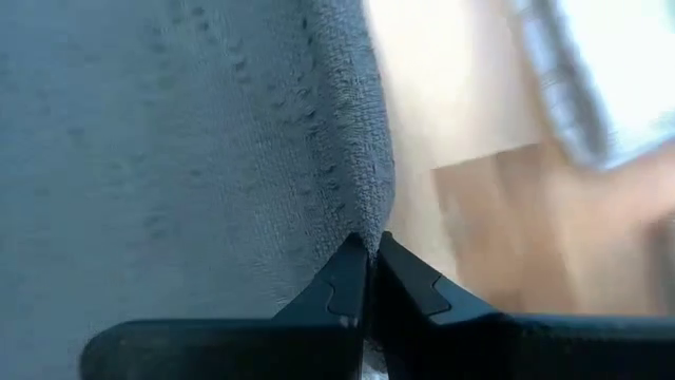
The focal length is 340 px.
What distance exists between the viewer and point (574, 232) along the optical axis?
13.3 cm

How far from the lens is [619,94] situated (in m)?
0.104

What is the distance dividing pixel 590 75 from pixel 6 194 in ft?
0.703

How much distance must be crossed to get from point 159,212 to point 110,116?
4.1 centimetres

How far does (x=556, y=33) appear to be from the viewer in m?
0.115

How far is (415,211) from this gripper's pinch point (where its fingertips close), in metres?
0.033

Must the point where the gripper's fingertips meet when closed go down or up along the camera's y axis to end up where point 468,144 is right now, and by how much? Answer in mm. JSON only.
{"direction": "up", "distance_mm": 37}

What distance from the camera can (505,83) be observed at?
132mm

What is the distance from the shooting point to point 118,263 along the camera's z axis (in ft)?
0.436

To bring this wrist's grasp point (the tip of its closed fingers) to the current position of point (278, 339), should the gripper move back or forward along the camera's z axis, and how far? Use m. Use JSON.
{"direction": "back", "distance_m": 0.076}

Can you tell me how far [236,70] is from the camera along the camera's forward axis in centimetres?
12.7

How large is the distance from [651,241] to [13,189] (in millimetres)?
251

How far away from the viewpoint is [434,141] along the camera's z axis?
0.435ft

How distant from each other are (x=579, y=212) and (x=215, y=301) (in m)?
0.146

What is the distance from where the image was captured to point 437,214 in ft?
0.437

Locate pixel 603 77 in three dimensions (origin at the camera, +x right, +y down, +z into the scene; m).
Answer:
(0.083, -0.035, 0.105)

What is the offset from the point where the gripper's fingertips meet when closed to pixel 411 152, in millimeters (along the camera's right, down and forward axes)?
(18, -34, 24)

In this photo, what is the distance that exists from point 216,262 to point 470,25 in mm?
134

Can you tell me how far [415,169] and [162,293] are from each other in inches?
4.32

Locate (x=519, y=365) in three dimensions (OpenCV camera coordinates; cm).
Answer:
(1.9, 1.8, 3.5)

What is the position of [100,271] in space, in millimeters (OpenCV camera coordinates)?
(-93, 32, 133)

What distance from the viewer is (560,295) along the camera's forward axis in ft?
0.438
